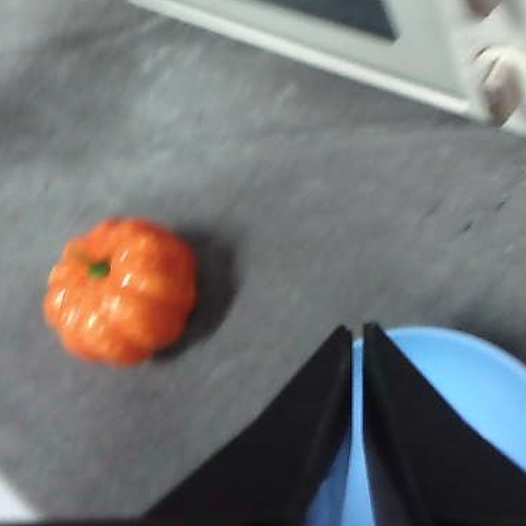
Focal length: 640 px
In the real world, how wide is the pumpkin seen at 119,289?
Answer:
7.9cm.
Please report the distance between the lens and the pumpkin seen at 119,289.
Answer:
34.0cm.
